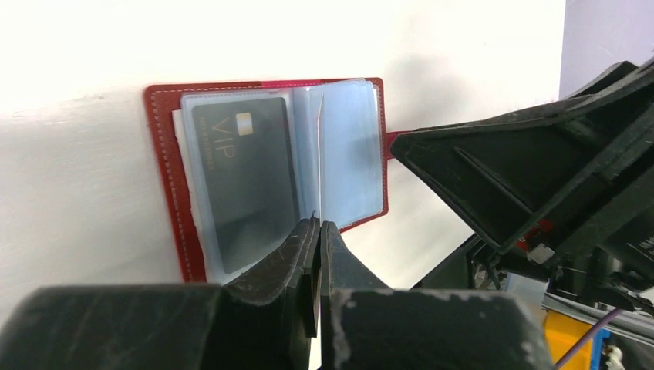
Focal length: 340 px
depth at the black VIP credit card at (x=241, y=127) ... 7 in
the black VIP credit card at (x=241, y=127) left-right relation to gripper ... left
